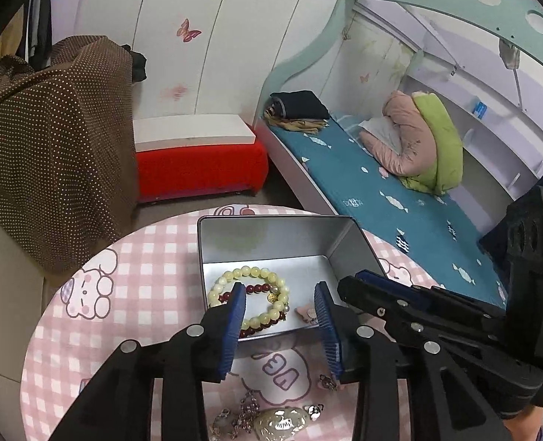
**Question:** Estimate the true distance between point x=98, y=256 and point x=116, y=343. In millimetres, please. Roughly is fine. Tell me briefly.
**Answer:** It's about 92 mm.

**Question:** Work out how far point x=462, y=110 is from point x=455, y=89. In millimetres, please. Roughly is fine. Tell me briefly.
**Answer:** It comes to 207 mm.

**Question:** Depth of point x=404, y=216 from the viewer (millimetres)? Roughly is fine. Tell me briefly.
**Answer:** 916 mm, roughly.

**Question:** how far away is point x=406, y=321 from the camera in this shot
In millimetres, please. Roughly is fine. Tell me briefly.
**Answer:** The camera is 89 mm from point x=406, y=321.

